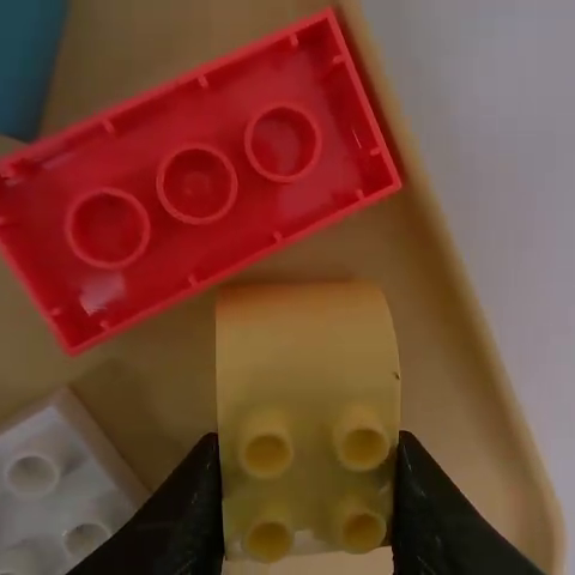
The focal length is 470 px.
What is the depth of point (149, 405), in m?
0.095
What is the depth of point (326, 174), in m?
0.085
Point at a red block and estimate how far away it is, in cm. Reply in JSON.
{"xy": [193, 186], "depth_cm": 8.2}
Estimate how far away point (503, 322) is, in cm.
10.9
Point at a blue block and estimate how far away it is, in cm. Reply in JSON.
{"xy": [10, 61], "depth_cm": 6.6}
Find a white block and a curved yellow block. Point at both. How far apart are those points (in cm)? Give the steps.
White block: pixel (34, 474), depth: about 8.3 cm
Curved yellow block: pixel (307, 370), depth: about 8.2 cm
Difference across the image: about 5.3 cm
Depth difference = 8.3 - 8.2 = 0.1 cm
Distance = sqrt(difference across the image^2 + depth difference^2) = sqrt(5.3^2 + 0.1^2) = 5.3 cm
